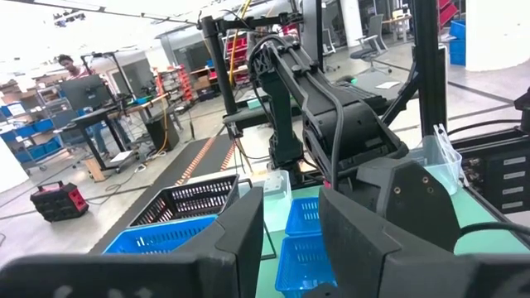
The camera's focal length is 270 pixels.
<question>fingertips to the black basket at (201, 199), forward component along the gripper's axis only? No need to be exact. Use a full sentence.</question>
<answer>The black basket at (201, 199) lies ahead of the gripper tips, along the gripper axis, by 32 cm.</answer>
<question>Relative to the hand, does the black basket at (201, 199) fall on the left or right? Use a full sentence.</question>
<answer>The side of the gripper that the black basket at (201, 199) is on is the left.</answer>
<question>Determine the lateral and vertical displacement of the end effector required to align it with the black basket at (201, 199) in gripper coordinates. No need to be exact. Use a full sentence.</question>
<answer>Aligning the claw with the black basket at (201, 199) in the gripper frame takes 13 cm to the left and 19 cm down.</answer>
